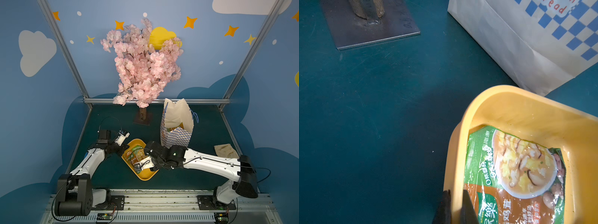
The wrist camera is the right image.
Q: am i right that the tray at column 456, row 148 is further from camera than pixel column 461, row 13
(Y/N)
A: N
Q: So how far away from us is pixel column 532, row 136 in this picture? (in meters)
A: Roughly 0.169 m
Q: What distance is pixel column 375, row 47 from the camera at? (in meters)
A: Roughly 0.227 m
